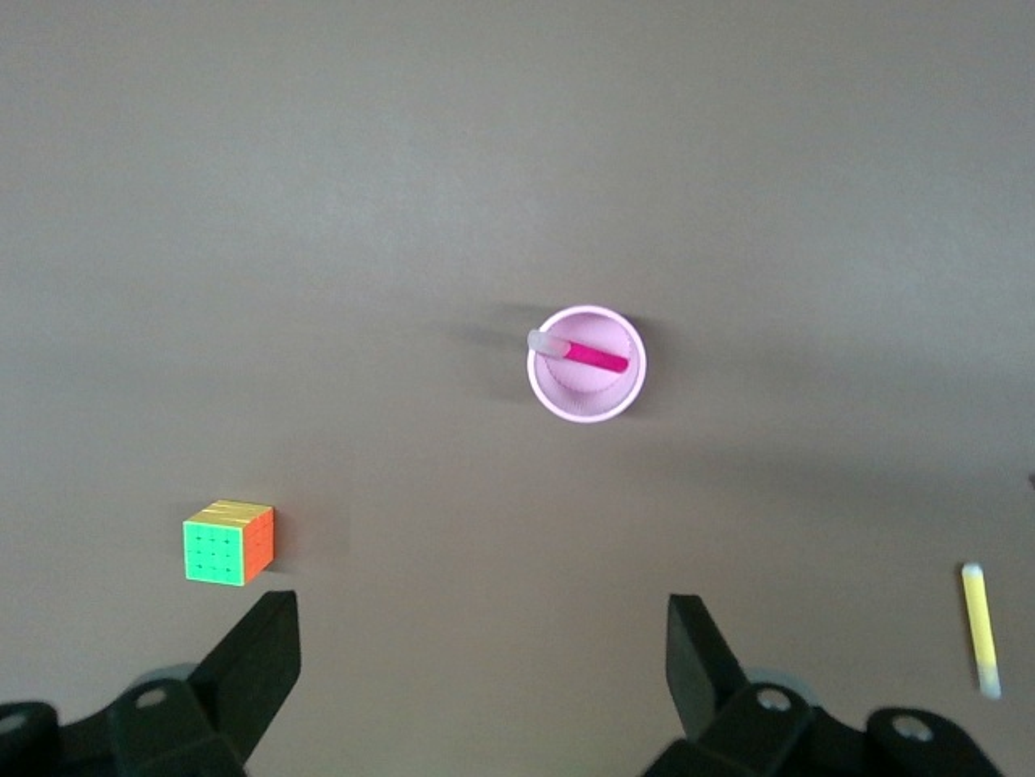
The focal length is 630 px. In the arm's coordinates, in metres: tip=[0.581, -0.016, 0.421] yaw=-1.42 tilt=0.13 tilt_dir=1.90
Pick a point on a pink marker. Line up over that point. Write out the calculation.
Pink marker: pixel (544, 343)
Spot straight below the gripper: (572, 411)
Error right in the picture: about -0.013 m
Error up in the picture: about 0.065 m
Picture right, in the arm's axes = (cos(yaw), sin(yaw)) = (cos(-1.42), sin(-1.42)) = (0.150, -0.989)
Picture up, in the arm's axes = (-sin(yaw), cos(yaw)) = (0.989, 0.150)
Move = error right * picture right + error up * picture up = -0.013 * (0.150, -0.989) + 0.065 * (0.989, 0.150) = (0.062, 0.023) m
Target = tip + move = (0.581, -0.016) + (0.062, 0.023) = (0.643, 0.007) m
Distance to move = sqrt(0.062^2 + 0.023^2) = 0.066 m
Lined up to begin with (within 0.02 m)? 0.066 >= 0.02, so no
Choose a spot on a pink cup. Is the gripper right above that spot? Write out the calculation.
Pink cup: pixel (576, 392)
Spot straight below the gripper: (572, 411)
Error right in the picture: about 0.005 m
Error up in the picture: about 0.017 m
Picture right, in the arm's axes = (cos(yaw), sin(yaw)) = (cos(-1.42), sin(-1.42)) = (0.150, -0.989)
Picture up, in the arm's axes = (-sin(yaw), cos(yaw)) = (0.989, 0.150)
Move = error right * picture right + error up * picture up = 0.005 * (0.150, -0.989) + 0.017 * (0.989, 0.150) = (0.018, -0.002) m
Target = tip + move = (0.581, -0.016) + (0.018, -0.002) = (0.599, -0.018) m
Distance to move = sqrt(0.018^2 + (-0.002)^2) = 0.018 m
Lined up (within 0.02 m)? 0.018 < 0.02, so yes
